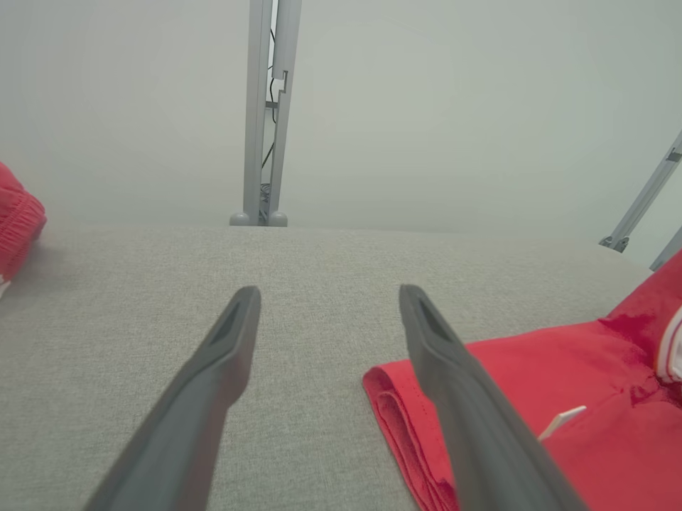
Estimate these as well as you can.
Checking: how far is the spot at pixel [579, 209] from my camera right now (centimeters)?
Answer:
91.1
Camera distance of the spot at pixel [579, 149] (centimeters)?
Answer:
79.6
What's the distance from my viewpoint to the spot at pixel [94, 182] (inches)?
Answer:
23.2
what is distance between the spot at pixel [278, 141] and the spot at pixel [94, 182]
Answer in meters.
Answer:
0.324
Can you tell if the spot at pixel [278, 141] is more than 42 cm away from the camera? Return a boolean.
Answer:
True
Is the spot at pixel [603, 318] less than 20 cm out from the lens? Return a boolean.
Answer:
False
